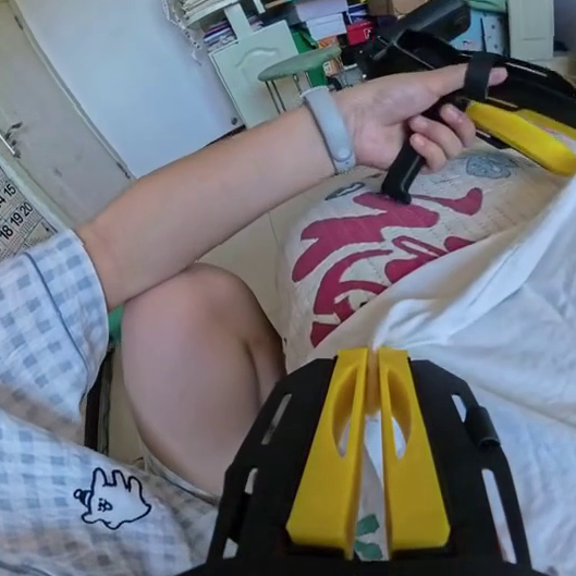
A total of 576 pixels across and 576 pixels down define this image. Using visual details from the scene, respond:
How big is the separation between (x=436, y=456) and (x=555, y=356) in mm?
121

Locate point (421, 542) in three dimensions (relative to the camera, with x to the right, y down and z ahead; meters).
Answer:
(0.024, 0.050, 0.042)

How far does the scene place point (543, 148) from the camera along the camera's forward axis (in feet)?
0.634

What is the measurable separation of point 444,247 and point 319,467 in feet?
0.624

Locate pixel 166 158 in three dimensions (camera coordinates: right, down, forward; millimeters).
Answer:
(-983, -1024, 2328)

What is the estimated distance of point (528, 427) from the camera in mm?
107

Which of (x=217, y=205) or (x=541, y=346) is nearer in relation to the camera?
(x=541, y=346)

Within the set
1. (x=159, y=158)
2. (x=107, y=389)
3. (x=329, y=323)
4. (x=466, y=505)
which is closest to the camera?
(x=466, y=505)

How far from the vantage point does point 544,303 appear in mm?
141

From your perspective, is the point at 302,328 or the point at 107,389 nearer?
the point at 302,328

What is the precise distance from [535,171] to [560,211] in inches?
4.37

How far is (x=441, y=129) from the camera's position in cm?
22.2

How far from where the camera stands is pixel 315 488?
2.40 inches

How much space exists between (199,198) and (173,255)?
0.054 meters

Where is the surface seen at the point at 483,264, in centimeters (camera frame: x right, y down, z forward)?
(12.3, -2.1, 17.1)

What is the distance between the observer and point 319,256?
0.255 meters

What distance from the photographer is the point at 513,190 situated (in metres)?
0.228

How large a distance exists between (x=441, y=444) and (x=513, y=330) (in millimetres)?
118

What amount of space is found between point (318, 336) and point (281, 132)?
0.534ft

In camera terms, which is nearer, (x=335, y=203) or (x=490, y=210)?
(x=490, y=210)

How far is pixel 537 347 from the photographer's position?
127mm

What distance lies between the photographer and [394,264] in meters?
0.212

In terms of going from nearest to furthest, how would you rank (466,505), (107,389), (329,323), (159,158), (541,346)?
(466,505), (541,346), (329,323), (107,389), (159,158)
